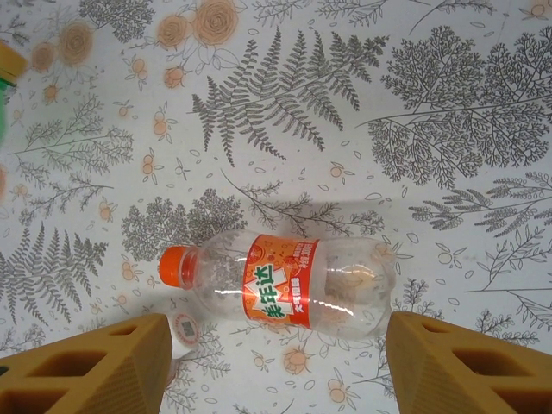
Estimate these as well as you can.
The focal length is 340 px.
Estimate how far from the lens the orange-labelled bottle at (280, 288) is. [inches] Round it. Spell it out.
Eight inches.
